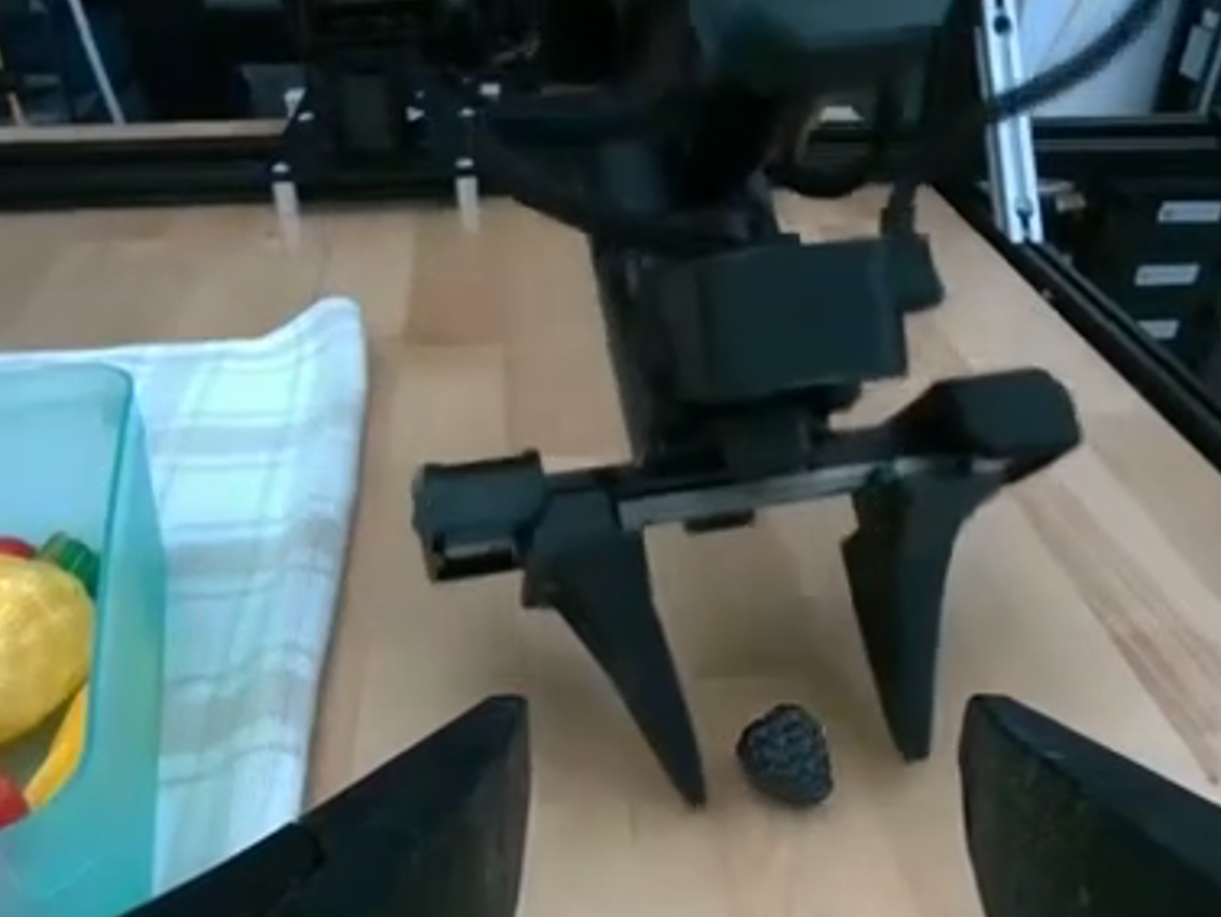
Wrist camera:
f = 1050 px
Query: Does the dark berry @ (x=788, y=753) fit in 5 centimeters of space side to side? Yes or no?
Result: yes
